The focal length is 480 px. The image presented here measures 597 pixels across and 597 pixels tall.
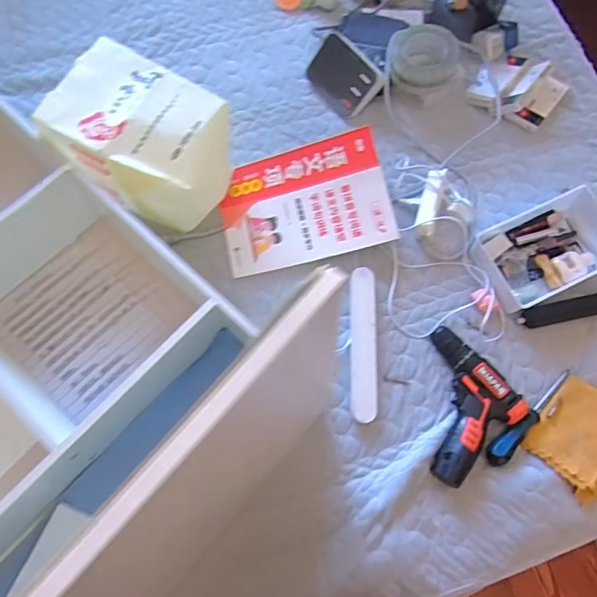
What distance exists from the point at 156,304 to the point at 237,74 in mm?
494

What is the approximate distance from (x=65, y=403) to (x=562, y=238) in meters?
0.864

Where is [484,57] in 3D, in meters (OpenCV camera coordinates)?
(0.364, -0.473, 0.938)

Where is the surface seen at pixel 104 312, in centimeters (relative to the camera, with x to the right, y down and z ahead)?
(-32.3, 2.4, 79.4)

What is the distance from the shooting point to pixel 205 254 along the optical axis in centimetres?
84.9

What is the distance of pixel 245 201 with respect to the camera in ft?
2.831

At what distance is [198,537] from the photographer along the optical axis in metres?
0.686

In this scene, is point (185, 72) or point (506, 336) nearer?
point (506, 336)

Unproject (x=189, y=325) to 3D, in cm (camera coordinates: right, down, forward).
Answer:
(-15.1, 3.8, 66.1)

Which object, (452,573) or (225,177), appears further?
(225,177)

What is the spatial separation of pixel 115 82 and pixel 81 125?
0.297 ft

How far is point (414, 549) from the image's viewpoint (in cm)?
67.8

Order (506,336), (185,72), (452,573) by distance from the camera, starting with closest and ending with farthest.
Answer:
(452,573)
(506,336)
(185,72)

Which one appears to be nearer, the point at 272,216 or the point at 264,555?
the point at 264,555

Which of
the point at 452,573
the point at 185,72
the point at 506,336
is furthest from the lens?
the point at 185,72

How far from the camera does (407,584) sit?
66.3 cm

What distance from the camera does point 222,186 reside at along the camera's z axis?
82.3 cm

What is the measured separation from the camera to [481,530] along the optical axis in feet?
2.295

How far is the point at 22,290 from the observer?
0.780 meters

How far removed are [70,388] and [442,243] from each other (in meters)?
0.659

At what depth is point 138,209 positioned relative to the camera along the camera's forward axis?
801 millimetres

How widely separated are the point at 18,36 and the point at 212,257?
2.052 ft

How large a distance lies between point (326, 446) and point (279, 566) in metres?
0.181
